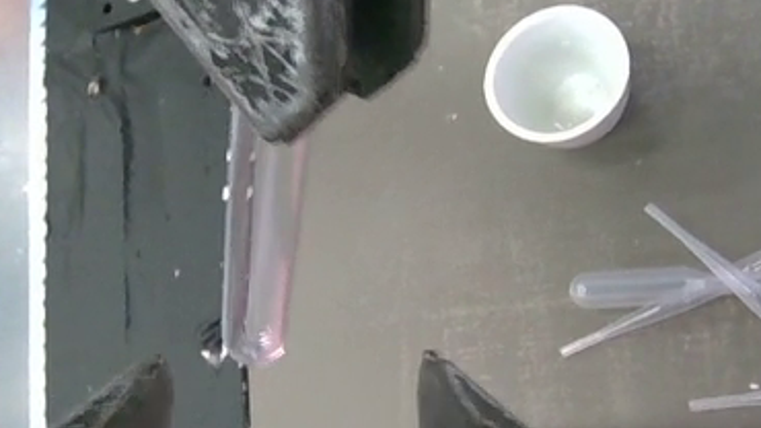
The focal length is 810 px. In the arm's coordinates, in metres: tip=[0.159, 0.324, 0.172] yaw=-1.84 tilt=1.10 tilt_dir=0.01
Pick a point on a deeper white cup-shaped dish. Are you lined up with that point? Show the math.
Deeper white cup-shaped dish: at (558, 68)
Where the gripper would land if lowered vertically: (513, 389)
Error right in the picture ~ 0.025 m
Error up in the picture ~ 0.110 m
Picture right, in the arm's axes = (cos(yaw), sin(yaw)) = (cos(-1.84), sin(-1.84)) = (-0.266, -0.964)
Picture up, in the arm's axes = (-sin(yaw), cos(yaw)) = (0.964, -0.266)
Move = error right * picture right + error up * picture up = 0.025 * (-0.266, -0.964) + 0.110 * (0.964, -0.266) = (0.099, -0.053) m
New position = tip + move = (0.159, 0.324) + (0.099, -0.053) = (0.258, 0.271) m
Length of the move = sqrt(0.099**2 + (-0.053)**2) = 0.112 m
Lined up (within 0.02 m)? 0.112 >= 0.02, so no
